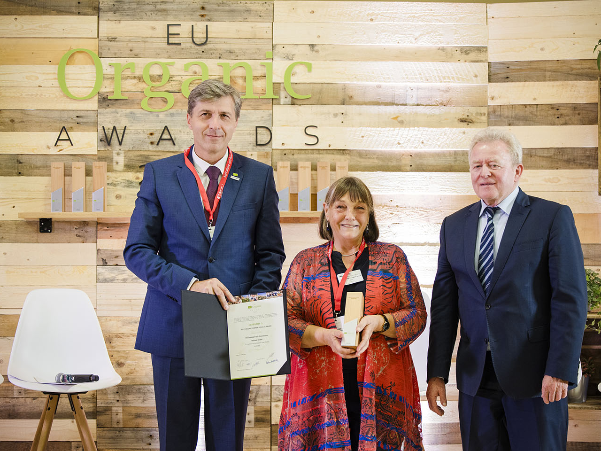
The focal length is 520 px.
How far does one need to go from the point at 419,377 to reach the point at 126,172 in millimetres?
2247

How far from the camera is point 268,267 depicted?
2.02m

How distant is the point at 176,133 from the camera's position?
3.50m

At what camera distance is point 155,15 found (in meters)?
3.51

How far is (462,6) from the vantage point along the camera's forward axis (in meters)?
3.48

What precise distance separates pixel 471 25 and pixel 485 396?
8.44 feet

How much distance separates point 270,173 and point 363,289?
0.60 m

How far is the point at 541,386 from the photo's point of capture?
5.78 feet

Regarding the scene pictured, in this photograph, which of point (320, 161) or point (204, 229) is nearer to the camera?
point (204, 229)

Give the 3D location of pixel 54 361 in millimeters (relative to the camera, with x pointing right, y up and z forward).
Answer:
(-1359, -749, 2938)

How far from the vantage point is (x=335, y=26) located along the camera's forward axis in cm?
348

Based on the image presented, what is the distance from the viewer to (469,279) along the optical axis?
1.90 m

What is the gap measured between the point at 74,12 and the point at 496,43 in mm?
2820

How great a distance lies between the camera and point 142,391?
3.42m

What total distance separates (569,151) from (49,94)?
3.47 m

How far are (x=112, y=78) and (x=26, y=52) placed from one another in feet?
2.00

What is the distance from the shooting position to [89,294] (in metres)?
3.47

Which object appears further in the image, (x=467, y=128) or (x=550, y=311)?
(x=467, y=128)

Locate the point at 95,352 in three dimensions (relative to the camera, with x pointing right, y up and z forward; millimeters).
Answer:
(-1159, -715, 2993)

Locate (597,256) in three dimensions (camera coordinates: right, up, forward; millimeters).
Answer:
(1938, -201, 3382)

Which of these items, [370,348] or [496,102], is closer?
[370,348]
